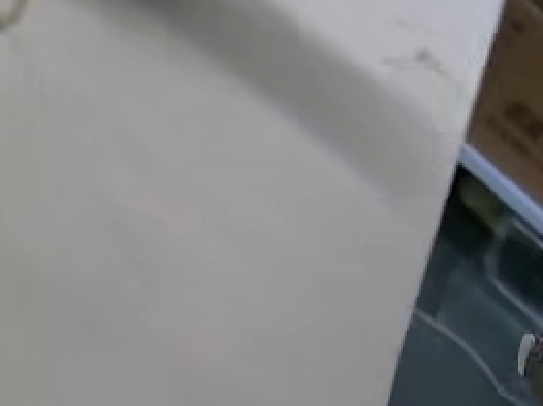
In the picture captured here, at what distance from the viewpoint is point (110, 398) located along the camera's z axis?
21.2cm

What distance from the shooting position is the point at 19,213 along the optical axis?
0.239m

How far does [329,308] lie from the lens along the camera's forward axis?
29.1 cm

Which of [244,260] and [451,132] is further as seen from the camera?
[451,132]

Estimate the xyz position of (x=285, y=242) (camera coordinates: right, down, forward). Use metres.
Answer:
(0.005, 0.014, 0.302)

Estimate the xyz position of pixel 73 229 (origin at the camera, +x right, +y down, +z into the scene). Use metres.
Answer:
(-0.060, 0.008, 0.246)

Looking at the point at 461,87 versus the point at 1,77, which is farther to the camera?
the point at 461,87

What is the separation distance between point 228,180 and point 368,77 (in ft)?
0.470

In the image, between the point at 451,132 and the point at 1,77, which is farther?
the point at 451,132

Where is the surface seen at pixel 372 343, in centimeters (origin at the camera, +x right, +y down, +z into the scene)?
(3.6, 5.0, 29.2)

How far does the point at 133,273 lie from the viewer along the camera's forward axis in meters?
0.248

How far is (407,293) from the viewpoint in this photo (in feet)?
1.065

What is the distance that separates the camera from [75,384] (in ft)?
0.686

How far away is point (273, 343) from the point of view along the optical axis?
263 mm

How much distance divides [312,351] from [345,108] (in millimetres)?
153

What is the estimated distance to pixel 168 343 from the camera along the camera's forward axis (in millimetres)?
237

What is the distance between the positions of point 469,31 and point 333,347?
327mm

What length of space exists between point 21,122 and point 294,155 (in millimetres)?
119

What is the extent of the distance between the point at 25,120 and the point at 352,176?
0.146 metres

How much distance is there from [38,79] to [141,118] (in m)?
0.040

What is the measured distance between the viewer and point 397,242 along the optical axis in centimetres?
34.4
